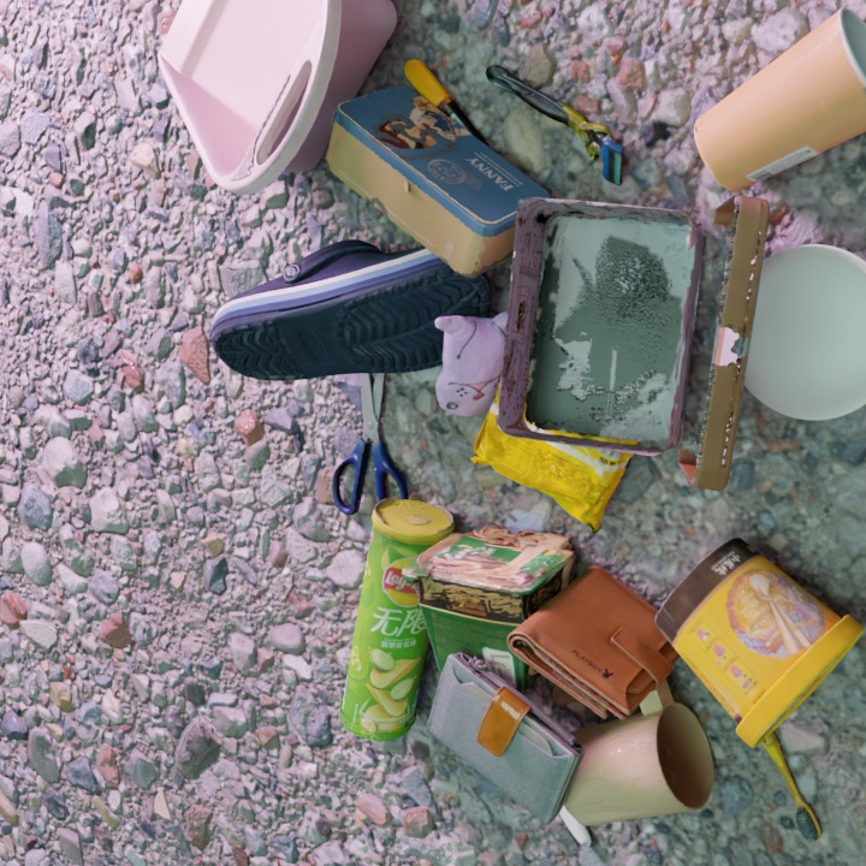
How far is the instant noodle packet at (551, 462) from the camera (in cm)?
88.9
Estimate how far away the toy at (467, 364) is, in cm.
89.4
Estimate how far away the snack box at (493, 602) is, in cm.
91.0
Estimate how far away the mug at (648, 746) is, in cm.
90.1
